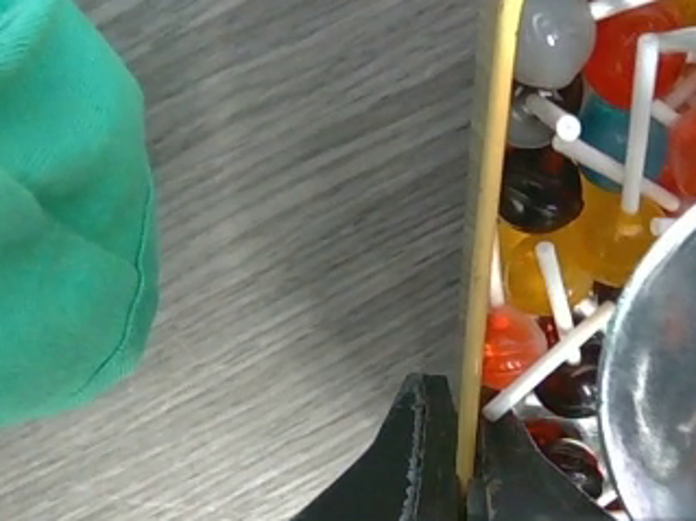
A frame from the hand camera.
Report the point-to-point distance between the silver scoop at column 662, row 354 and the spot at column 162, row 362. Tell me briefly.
Just about 0.099 metres.
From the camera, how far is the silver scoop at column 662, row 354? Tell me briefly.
Approximately 0.106 metres.
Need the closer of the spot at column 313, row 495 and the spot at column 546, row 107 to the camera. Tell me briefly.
Going with the spot at column 546, row 107.
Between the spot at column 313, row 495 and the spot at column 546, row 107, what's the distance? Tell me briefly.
~0.095 metres
